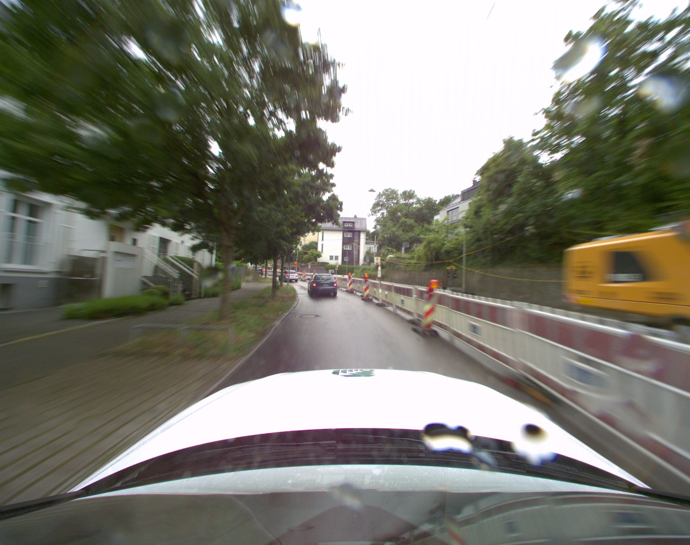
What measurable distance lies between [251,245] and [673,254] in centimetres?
997

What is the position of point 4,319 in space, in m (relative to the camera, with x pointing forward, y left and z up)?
(6.06, 8.11, -1.12)

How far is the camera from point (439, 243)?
2106 cm

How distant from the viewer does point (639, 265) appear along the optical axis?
3.61 m

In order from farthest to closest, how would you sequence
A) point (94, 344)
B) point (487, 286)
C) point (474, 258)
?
point (474, 258)
point (487, 286)
point (94, 344)

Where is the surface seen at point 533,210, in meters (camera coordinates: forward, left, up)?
(12.26, -8.72, 2.83)

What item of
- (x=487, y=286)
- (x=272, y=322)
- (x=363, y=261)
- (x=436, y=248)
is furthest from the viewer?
(x=363, y=261)

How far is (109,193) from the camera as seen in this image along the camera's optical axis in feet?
15.1

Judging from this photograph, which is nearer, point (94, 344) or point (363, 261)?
point (94, 344)

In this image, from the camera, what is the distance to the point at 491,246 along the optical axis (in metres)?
15.6

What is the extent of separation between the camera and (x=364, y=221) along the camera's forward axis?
5969cm

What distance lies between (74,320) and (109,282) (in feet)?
10.8

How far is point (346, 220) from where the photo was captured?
2272 inches

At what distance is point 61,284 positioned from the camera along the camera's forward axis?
904cm

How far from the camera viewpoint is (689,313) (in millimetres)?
2997

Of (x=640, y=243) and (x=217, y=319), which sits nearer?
(x=640, y=243)

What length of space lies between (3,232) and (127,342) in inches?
265

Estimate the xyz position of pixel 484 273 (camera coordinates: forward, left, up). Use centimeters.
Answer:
(1705, -887, -15)

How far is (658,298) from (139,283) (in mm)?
14418

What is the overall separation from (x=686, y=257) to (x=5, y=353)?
31.9ft

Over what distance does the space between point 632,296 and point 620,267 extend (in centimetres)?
45

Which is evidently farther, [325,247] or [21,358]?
[325,247]

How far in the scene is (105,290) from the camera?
910 cm
